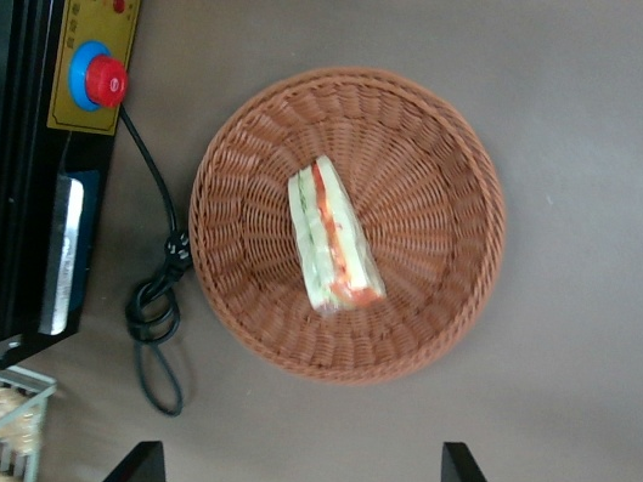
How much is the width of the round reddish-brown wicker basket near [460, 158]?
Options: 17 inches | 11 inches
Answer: 11 inches
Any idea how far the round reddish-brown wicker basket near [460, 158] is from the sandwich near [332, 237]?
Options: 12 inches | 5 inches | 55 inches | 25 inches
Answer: 5 inches
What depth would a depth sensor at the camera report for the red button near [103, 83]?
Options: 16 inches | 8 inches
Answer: 16 inches
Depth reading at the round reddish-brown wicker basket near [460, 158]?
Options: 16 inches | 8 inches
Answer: 16 inches
